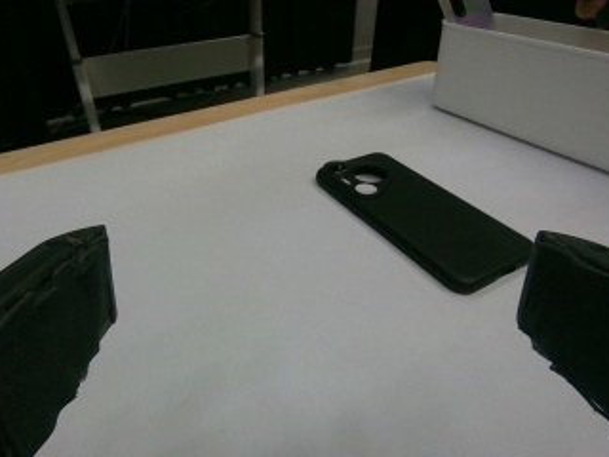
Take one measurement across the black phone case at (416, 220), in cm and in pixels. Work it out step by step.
Physical size ≈ 16.0 cm
Endpoints: (324, 165), (504, 273)
Size in the image = √((504 − 324)² + (273 − 165)²) = 210 px
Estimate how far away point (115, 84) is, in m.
1.61
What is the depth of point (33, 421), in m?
0.06
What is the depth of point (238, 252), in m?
0.28
